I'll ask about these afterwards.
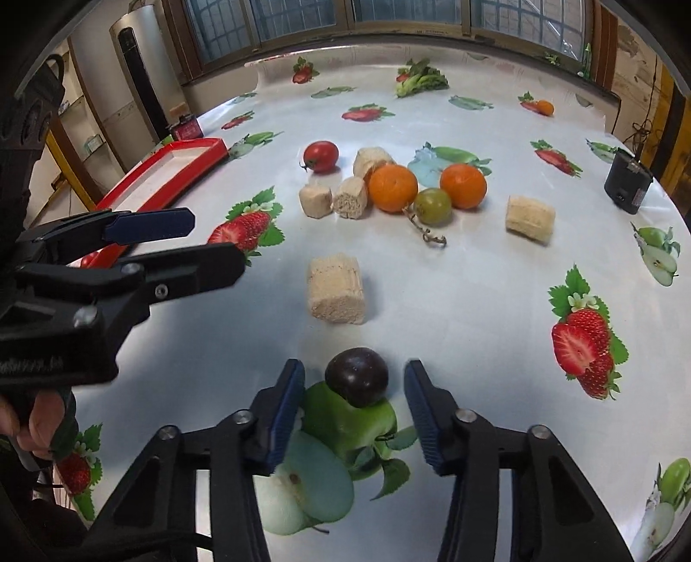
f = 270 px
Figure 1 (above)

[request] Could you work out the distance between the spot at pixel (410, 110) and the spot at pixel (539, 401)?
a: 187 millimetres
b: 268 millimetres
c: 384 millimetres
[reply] c
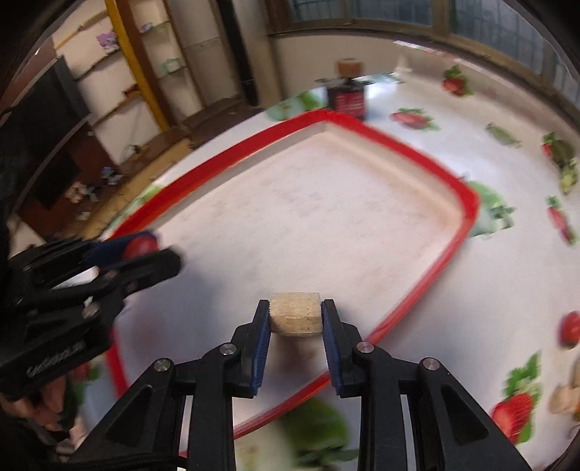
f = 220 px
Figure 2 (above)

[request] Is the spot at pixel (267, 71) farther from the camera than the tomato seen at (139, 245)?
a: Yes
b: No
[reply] a
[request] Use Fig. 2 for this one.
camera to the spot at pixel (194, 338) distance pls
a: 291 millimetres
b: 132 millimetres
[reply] b
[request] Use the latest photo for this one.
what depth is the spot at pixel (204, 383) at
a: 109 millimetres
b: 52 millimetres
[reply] b
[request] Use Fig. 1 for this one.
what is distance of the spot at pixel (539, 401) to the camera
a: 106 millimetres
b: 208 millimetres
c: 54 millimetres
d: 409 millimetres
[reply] a
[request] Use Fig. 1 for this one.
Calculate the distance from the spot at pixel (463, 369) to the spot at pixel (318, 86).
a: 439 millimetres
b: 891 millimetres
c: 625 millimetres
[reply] c
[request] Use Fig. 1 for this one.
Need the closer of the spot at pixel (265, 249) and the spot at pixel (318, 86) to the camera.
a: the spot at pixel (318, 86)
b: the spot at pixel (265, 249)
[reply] b
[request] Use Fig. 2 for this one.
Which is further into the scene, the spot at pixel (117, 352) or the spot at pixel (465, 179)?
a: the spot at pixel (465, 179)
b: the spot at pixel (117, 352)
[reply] a
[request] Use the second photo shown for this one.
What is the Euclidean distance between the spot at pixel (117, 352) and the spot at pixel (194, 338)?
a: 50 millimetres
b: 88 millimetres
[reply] b
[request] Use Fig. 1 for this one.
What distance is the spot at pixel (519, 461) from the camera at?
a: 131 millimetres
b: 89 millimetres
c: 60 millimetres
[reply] c
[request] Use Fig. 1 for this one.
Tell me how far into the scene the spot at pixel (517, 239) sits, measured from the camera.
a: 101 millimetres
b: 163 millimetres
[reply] b
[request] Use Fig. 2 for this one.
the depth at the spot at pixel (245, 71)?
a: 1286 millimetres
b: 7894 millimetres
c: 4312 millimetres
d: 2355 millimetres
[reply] a
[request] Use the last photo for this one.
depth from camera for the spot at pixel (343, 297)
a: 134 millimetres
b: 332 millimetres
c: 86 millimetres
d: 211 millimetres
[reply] a
